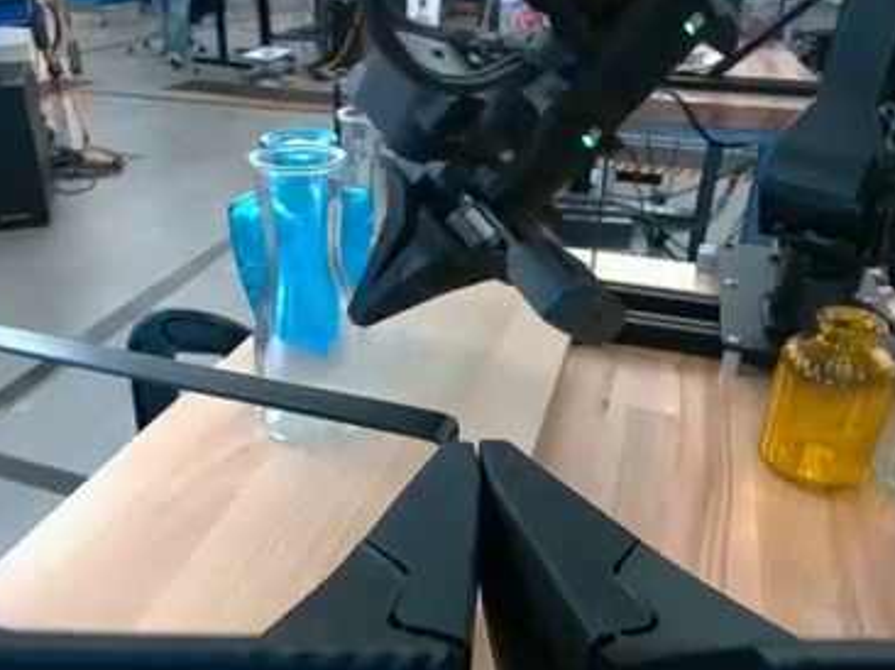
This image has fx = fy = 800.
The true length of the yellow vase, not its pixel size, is 10.4 centimeters.
